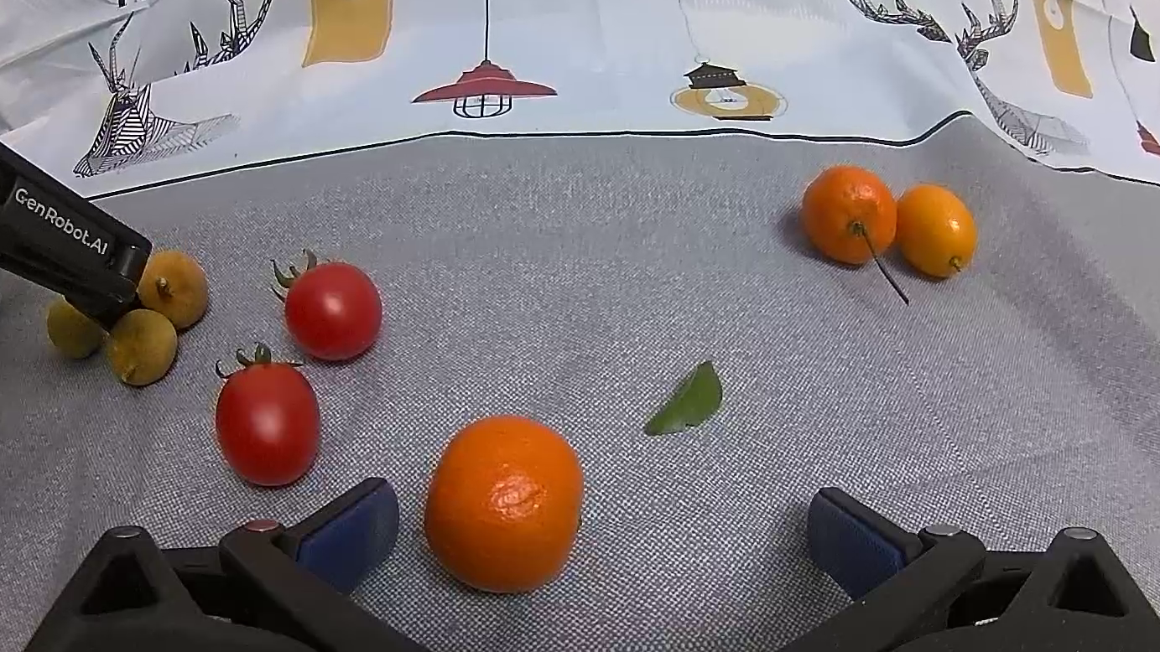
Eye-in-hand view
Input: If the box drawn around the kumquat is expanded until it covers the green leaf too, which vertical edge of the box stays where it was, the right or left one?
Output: Right
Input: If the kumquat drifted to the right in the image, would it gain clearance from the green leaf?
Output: Yes
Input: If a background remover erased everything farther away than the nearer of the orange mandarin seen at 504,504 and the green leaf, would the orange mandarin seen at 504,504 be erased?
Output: No
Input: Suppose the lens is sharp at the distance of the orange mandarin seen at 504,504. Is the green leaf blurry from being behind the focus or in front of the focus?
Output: Behind the focus
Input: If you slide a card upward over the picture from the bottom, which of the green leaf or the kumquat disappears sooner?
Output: The green leaf
